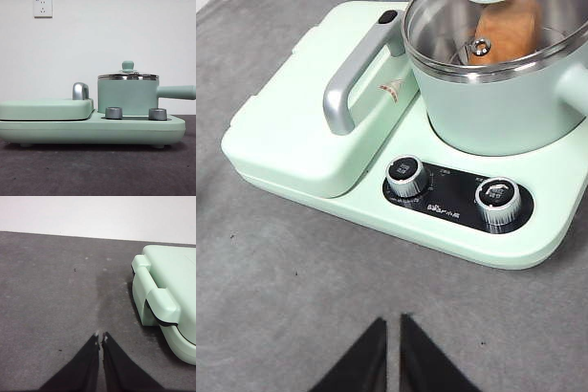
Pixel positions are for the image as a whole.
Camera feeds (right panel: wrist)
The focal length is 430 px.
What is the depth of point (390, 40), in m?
0.41
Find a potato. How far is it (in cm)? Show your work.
Position in the image: (509, 29)
Opposite edges: (475, 32), (540, 32)
Apparent size = 540 - 475 = 65 px
Physical size: about 4.9 cm
Depth = focal length * physical size / apparent size = 430 * 4.9 / 65 = 32.4 cm
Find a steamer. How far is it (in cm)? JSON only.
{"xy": [509, 104], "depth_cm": 32.0}
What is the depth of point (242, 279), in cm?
45.8
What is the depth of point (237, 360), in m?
0.41
